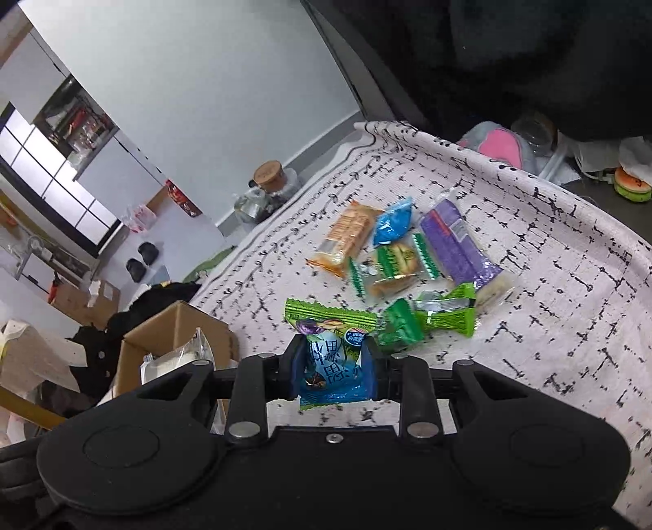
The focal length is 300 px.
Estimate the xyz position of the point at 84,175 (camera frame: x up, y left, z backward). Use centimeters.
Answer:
(73.3, 199.7, -172.7)

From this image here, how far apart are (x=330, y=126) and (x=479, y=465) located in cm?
152.9

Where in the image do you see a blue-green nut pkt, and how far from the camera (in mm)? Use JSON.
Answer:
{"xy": [330, 359], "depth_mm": 128}

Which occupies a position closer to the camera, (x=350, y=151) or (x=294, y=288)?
(x=294, y=288)

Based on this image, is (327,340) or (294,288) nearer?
(327,340)

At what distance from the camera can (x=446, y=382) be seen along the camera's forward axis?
3.34 inches

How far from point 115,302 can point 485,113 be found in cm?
215.4

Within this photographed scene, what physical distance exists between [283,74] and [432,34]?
1.094m

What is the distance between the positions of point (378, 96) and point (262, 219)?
749mm

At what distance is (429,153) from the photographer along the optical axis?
34.7 centimetres

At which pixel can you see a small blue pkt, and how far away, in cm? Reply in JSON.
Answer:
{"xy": [393, 222], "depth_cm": 31.6}

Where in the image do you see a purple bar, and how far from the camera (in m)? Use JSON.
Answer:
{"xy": [458, 244], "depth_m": 0.260}

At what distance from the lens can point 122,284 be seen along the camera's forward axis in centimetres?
180.6

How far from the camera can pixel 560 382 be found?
177mm

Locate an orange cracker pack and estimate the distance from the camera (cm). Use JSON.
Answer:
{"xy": [346, 239], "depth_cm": 33.3}

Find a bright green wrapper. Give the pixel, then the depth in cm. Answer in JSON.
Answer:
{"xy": [431, 320], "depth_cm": 23.9}

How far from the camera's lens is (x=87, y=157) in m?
1.691

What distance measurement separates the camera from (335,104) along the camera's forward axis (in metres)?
1.326

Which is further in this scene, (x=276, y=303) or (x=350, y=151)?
(x=350, y=151)

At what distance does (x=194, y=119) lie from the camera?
41.60 inches

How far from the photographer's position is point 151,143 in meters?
1.018

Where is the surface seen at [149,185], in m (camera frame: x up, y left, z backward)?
(0.670, 1.525, -2.095)

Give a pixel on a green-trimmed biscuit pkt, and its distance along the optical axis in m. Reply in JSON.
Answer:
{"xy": [390, 267], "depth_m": 0.288}
